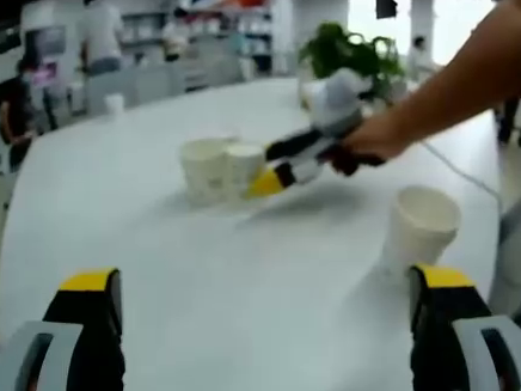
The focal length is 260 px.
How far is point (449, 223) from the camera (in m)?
0.18
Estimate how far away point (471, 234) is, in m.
0.27
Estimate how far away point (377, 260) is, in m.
0.26
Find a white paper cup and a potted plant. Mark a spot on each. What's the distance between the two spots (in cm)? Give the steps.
White paper cup: at (202, 156), depth ~ 35.3 cm
Potted plant: at (335, 48), depth ~ 75.6 cm
Difference in the image plane ~ 49.6 cm
Depth difference = 75.6 - 35.3 = 40.3 cm
Total distance = sqrt(difference in the image plane**2 + depth difference**2) = sqrt(49.6**2 + 40.3**2) = 63.9 cm
